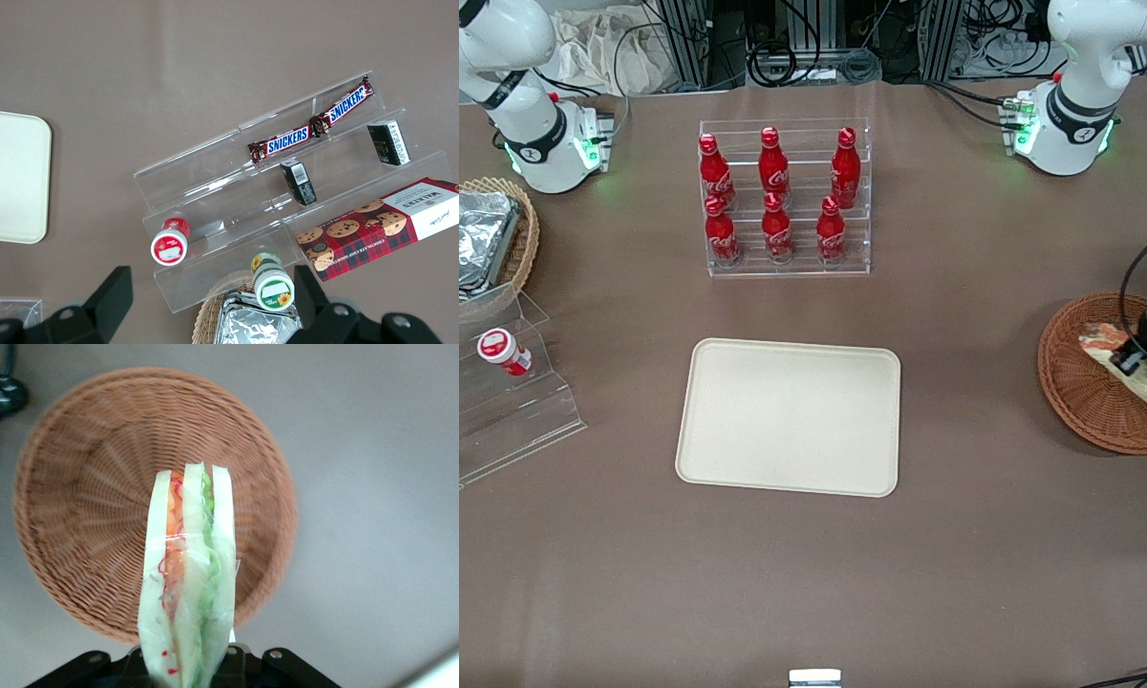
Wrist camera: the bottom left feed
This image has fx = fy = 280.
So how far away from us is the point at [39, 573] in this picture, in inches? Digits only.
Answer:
11.8
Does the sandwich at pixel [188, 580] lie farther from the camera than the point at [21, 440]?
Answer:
no
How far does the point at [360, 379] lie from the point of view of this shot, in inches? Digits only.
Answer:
11.9
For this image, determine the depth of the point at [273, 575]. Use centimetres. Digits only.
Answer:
29.0
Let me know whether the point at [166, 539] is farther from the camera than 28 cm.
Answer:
no
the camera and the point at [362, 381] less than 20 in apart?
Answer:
yes
